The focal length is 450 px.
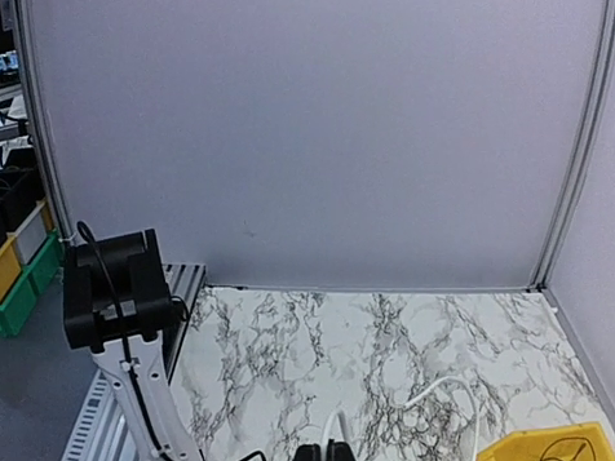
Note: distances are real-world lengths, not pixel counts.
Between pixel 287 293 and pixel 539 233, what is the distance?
1.764ft

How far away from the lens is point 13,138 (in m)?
0.835

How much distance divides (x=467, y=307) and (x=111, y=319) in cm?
66.6

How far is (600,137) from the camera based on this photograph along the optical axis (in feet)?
2.255

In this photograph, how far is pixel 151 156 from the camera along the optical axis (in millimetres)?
791

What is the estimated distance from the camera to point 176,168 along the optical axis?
80.3cm

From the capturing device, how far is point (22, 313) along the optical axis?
0.721 m

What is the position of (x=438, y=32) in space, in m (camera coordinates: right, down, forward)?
(0.211, -0.321, 0.654)

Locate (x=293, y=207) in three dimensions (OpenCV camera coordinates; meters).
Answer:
(-0.026, -0.044, 0.840)

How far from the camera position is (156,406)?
0.350 meters

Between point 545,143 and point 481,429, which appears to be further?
point 545,143

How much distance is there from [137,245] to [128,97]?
1.503 ft

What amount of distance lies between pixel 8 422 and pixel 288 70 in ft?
2.382

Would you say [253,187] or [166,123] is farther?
[253,187]

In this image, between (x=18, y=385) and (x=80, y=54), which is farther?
(x=80, y=54)

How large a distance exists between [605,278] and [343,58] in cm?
59.4

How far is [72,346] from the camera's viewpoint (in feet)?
1.023

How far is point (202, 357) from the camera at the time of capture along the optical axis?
0.696m

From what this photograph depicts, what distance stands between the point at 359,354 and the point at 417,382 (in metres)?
0.108

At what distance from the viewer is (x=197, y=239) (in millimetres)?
886

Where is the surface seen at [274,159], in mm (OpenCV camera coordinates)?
(-59, -127, 789)
